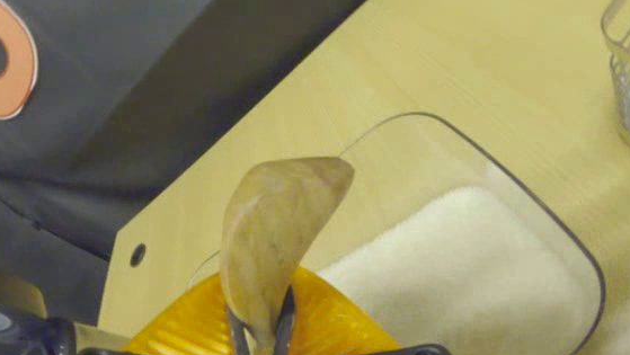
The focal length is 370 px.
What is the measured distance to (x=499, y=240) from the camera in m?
0.233

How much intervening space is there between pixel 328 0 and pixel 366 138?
27.0cm

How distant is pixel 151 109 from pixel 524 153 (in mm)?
574

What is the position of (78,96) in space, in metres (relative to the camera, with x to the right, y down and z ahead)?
(-0.414, -0.155, 0.544)

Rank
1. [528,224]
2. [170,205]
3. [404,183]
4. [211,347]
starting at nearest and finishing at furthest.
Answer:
1. [211,347]
2. [528,224]
3. [404,183]
4. [170,205]

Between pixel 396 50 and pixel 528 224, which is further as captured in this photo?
pixel 396 50

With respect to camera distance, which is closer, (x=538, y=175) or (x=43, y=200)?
(x=538, y=175)

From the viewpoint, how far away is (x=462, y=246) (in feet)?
0.817

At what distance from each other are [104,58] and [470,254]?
588mm

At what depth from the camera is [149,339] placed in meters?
0.088

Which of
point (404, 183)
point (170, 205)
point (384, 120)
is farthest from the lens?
point (170, 205)

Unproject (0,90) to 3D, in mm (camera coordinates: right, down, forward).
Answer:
(-601, -172, 507)

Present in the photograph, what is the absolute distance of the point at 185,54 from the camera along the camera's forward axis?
20.65 inches

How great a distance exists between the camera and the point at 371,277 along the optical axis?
0.282m

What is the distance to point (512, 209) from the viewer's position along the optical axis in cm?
24.7

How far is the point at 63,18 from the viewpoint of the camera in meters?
0.434

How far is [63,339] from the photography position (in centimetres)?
20.1

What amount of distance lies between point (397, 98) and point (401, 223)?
0.174 metres

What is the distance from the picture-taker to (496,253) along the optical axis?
23.0cm

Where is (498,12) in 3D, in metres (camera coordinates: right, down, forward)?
(0.218, -0.198, 0.346)

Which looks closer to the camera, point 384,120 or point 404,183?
point 404,183

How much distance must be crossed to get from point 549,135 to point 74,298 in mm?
1067

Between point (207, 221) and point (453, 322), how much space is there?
0.379 m
